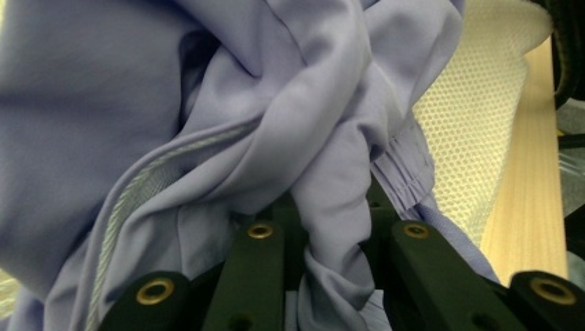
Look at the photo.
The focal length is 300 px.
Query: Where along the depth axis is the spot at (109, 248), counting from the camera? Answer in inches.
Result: 2.9 inches
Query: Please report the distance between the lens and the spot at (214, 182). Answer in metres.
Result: 0.078 metres
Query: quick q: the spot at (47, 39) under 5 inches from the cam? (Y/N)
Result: Y
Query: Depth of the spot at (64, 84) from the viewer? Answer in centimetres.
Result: 7.1 centimetres
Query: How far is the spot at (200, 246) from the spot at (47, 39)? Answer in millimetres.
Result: 60 millimetres
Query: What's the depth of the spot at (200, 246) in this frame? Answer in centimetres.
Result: 8.0 centimetres
